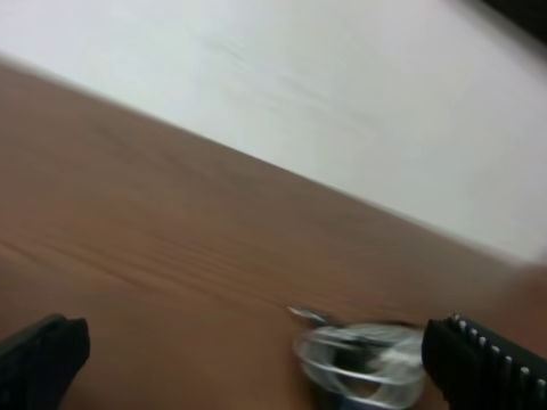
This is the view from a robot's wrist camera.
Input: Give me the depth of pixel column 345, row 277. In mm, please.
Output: Around 482mm
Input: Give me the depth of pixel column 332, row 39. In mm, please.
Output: Around 563mm
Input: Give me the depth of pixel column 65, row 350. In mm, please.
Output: Around 83mm
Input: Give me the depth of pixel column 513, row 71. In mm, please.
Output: Around 656mm
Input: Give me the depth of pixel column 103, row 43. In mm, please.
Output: Around 508mm
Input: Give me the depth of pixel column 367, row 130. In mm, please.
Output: Around 661mm
